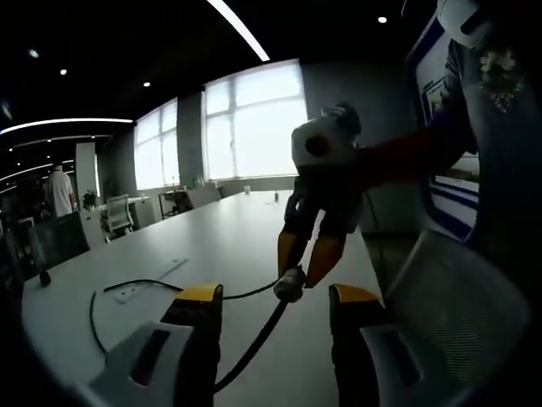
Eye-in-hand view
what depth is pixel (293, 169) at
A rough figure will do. ~8 feet.
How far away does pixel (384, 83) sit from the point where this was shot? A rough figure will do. ~6 feet.
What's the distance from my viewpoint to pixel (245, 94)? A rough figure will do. ~8 feet.
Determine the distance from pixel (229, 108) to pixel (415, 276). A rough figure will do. ~10 feet.
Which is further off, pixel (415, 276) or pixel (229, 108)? Pixel (229, 108).
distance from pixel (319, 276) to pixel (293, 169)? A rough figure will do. ~8 feet.
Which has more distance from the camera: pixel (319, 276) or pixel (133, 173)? Pixel (133, 173).
